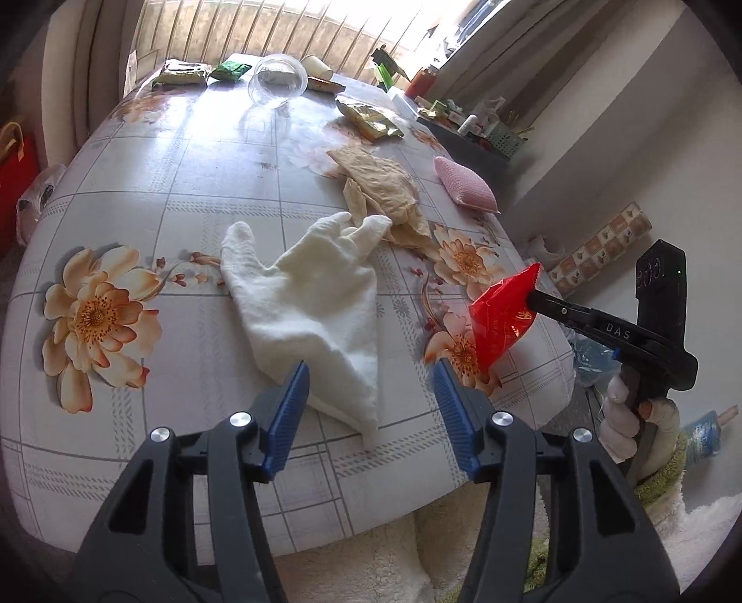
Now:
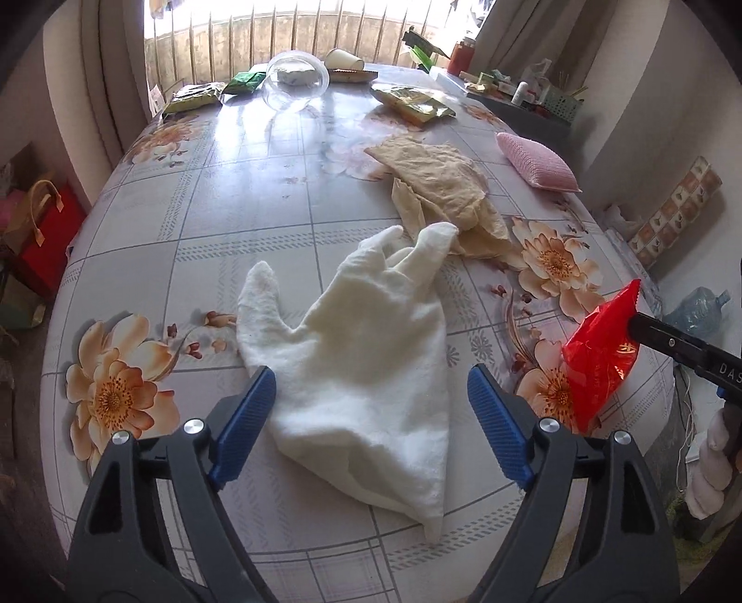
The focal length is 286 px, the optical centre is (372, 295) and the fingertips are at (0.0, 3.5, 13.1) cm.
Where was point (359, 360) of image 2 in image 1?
[315, 297]
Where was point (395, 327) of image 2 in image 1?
[343, 277]
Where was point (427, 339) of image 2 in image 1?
[364, 291]
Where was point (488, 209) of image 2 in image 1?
[416, 213]
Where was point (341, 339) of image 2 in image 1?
[303, 279]
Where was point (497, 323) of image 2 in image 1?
[414, 293]
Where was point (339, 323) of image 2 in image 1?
[303, 268]
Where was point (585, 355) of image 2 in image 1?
[486, 311]
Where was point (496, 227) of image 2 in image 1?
[421, 227]
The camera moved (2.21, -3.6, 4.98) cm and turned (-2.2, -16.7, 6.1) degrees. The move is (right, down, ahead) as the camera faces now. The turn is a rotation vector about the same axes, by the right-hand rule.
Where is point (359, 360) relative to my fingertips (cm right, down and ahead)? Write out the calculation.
Match in image 1: (315, 297)
Lens distortion: small
Corrected for the turn = (315, 297) rotated by (2.2, 16.7, -6.1) degrees = (399, 288)
Parallax in y = 288 - 360 = -72 px
Pixels from centre = 288 - 295 = -7 px
Depth = (focal length * move down - pixels from centre * move ahead) / parallax = (286 * (-3.6) - (-7) * 4.98) / (-72) = (-1029.6 - (-34.86)) / (-72) = -994.74 / (-72) = 13.8 cm
Right of the camera = (x - centre x) * depth / focal length = (359 - 372) * 13.8 / 286 = -0.6 cm
Down from the camera = (y - centre y) * depth / focal length = (360 - 295) * 13.8 / 286 = 3.1 cm
From the fingertips = (right, down, depth) - fingertips = (-0.6, 3.1, 13.8) - (0.0, 3.5, 13.1) = (-0.6, -0.4, 0.7) cm
Would closing now pinch that exact spot? maybe
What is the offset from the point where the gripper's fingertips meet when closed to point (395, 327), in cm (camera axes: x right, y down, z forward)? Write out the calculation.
Match in image 1: (343, 277)
Lens distortion: small
Corrected for the turn = (343, 277) rotated by (2.2, 16.7, -6.1) degrees = (425, 264)
Parallax in y = 264 - 327 = -63 px
Pixels from centre = 264 - 295 = -31 px
Depth = (focal length * move down - pixels from centre * move ahead) / parallax = (286 * (-3.6) - (-31) * 4.98) / (-63) = (-1029.6 - (-154.38)) / (-63) = -875.22 / (-63) = 13.9 cm
Right of the camera = (x - centre x) * depth / focal length = (395 - 372) * 13.9 / 286 = 1.1 cm
Down from the camera = (y - centre y) * depth / focal length = (327 - 295) * 13.9 / 286 = 1.6 cm
From the fingertips = (right, down, depth) - fingertips = (1.1, 1.6, 13.9) - (0.0, 3.5, 13.1) = (1.1, -1.9, 0.8) cm
Would closing now pinch that exact spot? maybe
